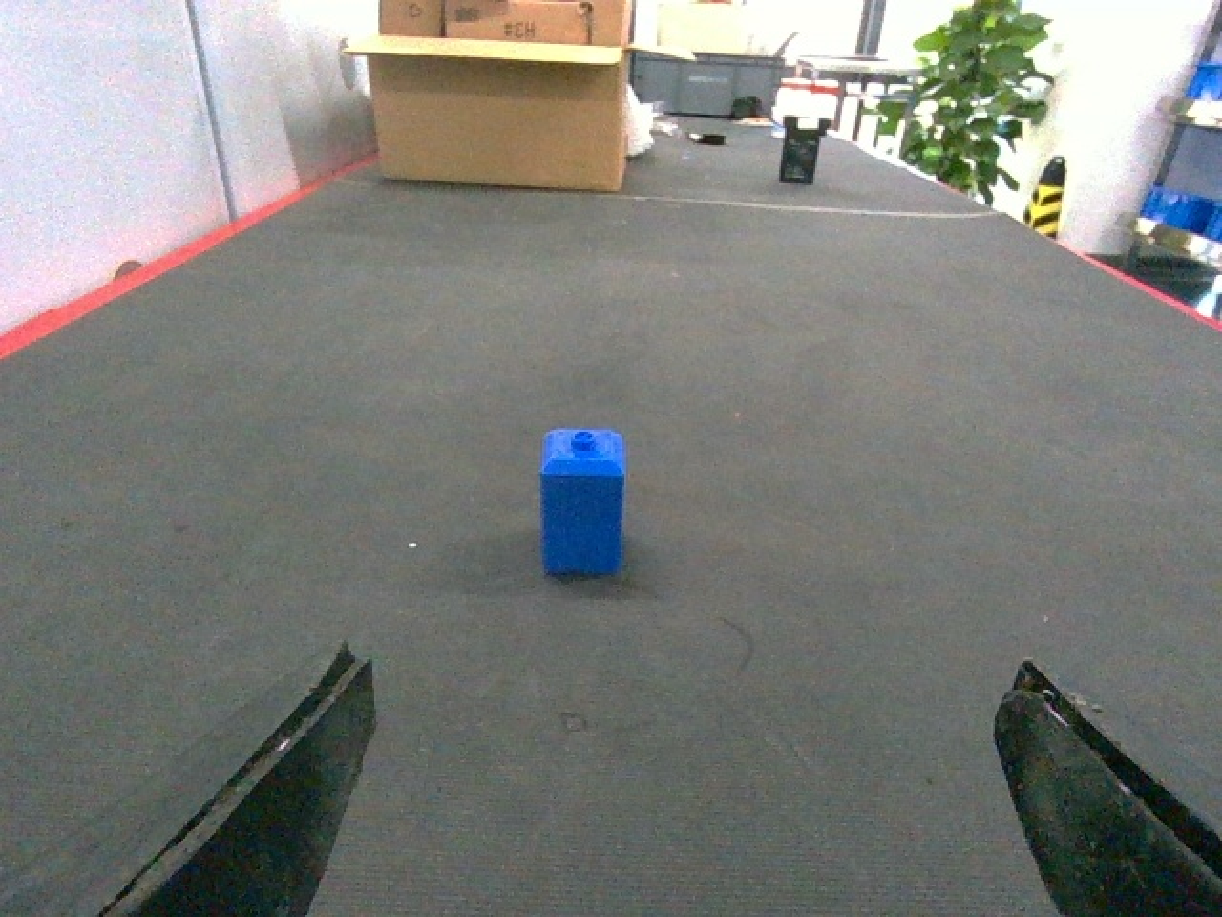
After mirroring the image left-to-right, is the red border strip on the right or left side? right
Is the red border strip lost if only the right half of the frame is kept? yes
